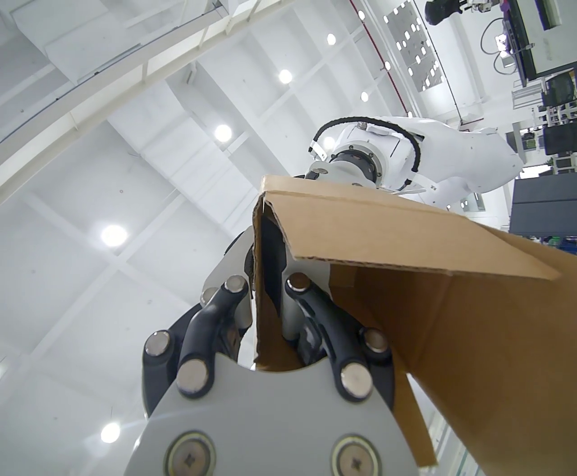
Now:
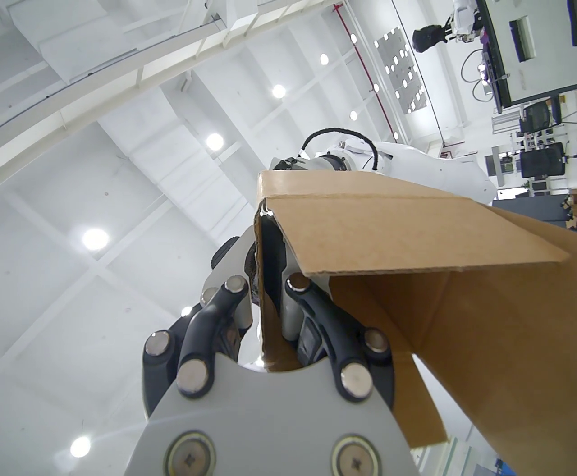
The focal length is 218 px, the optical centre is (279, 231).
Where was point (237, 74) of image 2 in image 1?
[242, 62]
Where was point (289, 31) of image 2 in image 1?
[294, 13]
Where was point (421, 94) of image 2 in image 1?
[436, 70]
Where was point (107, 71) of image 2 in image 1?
[113, 69]
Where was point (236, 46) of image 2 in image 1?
[240, 32]
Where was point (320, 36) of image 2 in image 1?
[326, 15]
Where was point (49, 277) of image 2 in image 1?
[73, 274]
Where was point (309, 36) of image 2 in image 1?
[314, 16]
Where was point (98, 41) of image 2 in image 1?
[102, 39]
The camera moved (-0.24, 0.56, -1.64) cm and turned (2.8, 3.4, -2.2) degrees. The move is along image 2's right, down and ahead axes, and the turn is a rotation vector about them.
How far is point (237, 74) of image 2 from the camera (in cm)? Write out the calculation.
Same point in image 1: (242, 62)
Lens distortion: too large to triangulate
Depth ~ 361.0 cm
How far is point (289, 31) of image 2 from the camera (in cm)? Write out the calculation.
Same point in image 1: (294, 13)
Lens distortion: too large to triangulate
Depth ~ 437.0 cm
